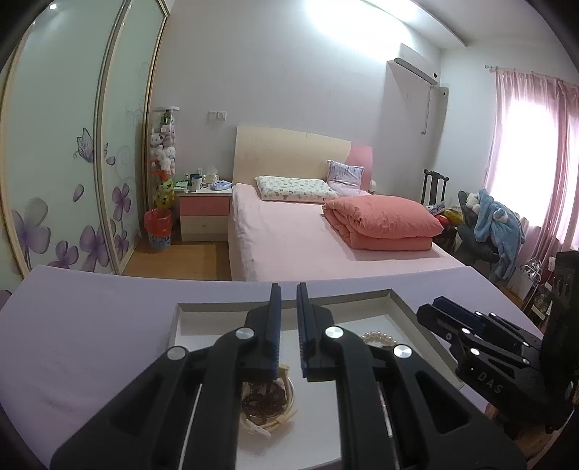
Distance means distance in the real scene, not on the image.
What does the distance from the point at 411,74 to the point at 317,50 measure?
1324 mm

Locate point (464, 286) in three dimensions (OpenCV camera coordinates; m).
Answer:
(0.442, 0.127, 0.420)

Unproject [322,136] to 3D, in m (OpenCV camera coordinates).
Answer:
(0.338, -0.985, 2.039)

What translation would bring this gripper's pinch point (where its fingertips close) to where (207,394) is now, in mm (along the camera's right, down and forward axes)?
(-22, 9, -84)

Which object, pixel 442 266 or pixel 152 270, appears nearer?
pixel 442 266

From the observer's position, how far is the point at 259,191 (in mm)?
1849

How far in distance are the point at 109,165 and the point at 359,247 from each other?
1.673m

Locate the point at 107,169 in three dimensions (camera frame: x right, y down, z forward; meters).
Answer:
(-1.175, -0.433, 1.030)

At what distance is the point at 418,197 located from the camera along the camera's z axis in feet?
8.988

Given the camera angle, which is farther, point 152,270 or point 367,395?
point 152,270

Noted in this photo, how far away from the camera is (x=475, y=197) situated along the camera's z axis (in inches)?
59.55

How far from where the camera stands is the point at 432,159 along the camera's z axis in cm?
252.2

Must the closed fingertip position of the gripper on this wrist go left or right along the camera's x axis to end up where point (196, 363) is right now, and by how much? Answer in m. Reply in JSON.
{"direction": "left", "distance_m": 0.033}

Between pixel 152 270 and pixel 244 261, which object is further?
pixel 152 270

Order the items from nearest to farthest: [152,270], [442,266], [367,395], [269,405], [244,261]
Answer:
1. [367,395]
2. [269,405]
3. [244,261]
4. [442,266]
5. [152,270]

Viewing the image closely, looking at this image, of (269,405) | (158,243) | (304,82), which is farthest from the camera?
(304,82)

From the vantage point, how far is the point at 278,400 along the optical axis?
6.54 inches

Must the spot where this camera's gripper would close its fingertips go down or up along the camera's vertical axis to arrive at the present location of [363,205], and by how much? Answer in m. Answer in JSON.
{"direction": "up", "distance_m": 0.213}

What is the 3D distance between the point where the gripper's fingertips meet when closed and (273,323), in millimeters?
46

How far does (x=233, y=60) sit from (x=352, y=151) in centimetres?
153.2

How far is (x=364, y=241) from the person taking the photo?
1190mm

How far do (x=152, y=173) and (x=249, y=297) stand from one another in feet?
6.223

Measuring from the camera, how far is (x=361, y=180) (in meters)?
2.271

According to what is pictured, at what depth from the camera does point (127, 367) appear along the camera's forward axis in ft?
0.554

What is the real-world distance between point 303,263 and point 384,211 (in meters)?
0.583

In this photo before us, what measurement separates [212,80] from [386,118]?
192.4 centimetres

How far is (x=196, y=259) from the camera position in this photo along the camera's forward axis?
5.379 feet
